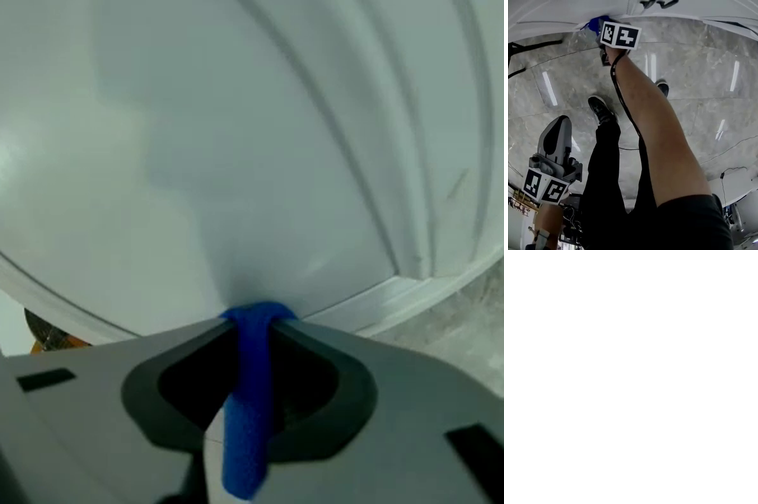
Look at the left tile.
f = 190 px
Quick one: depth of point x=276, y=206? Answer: Approximately 69 millimeters
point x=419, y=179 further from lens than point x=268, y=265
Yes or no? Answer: No
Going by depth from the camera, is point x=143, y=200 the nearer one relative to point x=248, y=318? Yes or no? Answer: Yes
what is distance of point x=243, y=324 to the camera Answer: Approximately 109 millimeters
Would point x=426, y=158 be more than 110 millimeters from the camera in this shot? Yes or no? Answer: No
